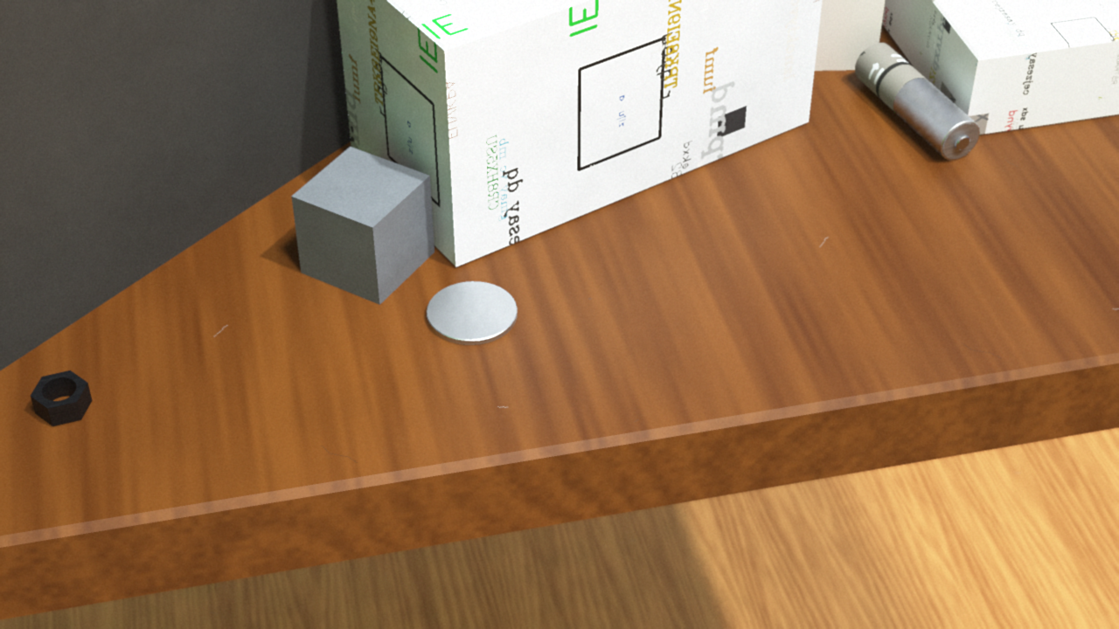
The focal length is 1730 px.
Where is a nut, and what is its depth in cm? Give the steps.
Position in the image: (58, 390)
Endpoints: (32, 405), (89, 391)
Apparent span = √((89 − 32)² + (405 − 391)²) = 59 px
Physical span ≈ 1.5 cm
Distance = focal length × physical span ÷ apparent span = 1730 × 1.5 ÷ 59 = 44.0 cm
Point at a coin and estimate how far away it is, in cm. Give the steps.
Position in the image: (471, 313)
Endpoints: (427, 313), (517, 313)
Apparent span = 517 − 427 = 90 px
Physical span ≈ 2.5 cm
Distance = focal length × physical span ÷ apparent span = 1730 × 2.5 ÷ 90 = 48.1 cm
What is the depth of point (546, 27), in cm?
46.6
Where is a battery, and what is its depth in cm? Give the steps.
Position in the image: (917, 101)
Endpoints: (901, 117), (932, 84)
Apparent span = √((932 − 901)² + (117 − 84)²) = 45 px
Physical span ≈ 1.4 cm
Distance = focal length × physical span ÷ apparent span = 1730 × 1.4 ÷ 45 = 53.8 cm
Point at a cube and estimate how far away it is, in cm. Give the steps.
Position in the image: (364, 224)
Endpoints: (337, 286), (388, 161)
Apparent span = √((388 − 337)² + (286 − 161)²) = 135 px
Physical span ≈ 3.8 cm
Distance = focal length × physical span ÷ apparent span = 1730 × 3.8 ÷ 135 = 48.7 cm
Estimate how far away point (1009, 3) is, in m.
0.551
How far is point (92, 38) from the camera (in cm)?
44.3
